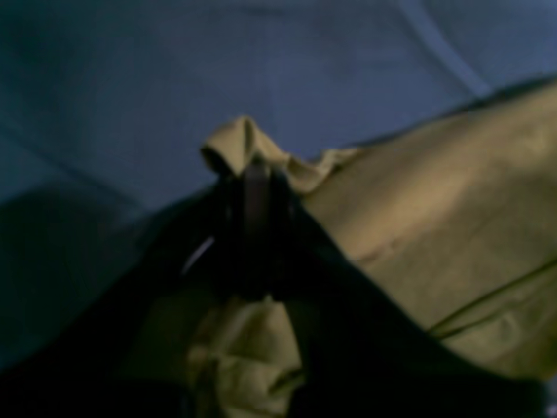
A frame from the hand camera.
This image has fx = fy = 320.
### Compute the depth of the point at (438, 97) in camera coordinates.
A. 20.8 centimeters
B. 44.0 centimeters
A

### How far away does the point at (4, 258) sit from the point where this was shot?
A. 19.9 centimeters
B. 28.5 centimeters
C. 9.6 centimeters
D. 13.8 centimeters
D

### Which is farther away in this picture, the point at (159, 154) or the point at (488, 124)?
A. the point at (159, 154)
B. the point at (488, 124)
B

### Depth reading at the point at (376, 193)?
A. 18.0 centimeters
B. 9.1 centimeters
A

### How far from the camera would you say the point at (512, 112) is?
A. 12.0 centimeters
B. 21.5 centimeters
B

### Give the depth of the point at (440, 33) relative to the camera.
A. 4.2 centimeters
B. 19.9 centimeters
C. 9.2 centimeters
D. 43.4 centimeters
B

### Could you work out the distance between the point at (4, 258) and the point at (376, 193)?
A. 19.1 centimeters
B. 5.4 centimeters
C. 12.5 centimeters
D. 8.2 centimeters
A

